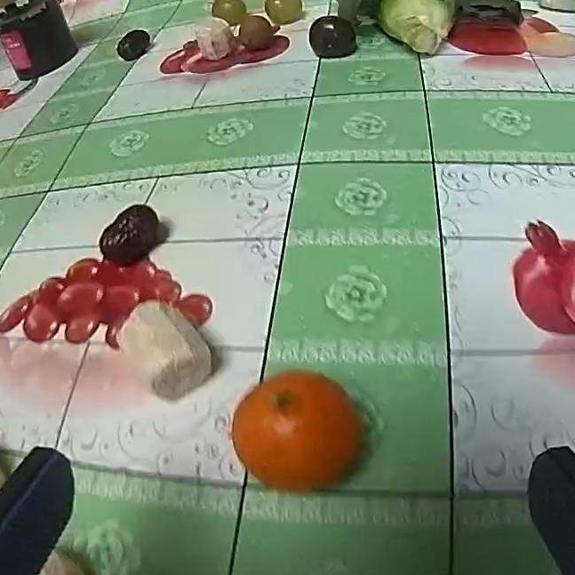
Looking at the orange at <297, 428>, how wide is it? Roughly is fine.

3 cm

